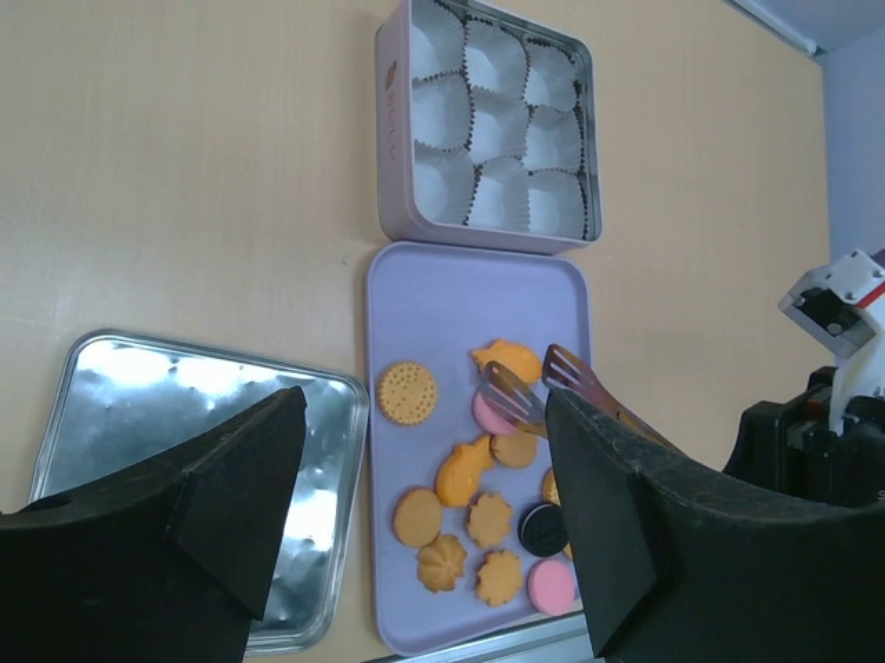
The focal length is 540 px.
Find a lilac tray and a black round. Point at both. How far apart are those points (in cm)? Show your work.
Lilac tray: pixel (440, 303), depth ≈ 44.4 cm
Black round: pixel (542, 525), depth ≈ 45.3 cm
Offset in the image plane ≈ 20.5 cm
Depth offset = 45.3 - 44.4 = 0.9 cm
Distance = √(offset in the image plane² + depth offset²) = √(20.5² + 0.9²) = 20.5 cm
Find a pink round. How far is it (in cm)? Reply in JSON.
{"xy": [551, 580], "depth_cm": 45.9}
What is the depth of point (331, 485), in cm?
38.3
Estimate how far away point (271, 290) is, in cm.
37.6
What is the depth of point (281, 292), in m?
0.380
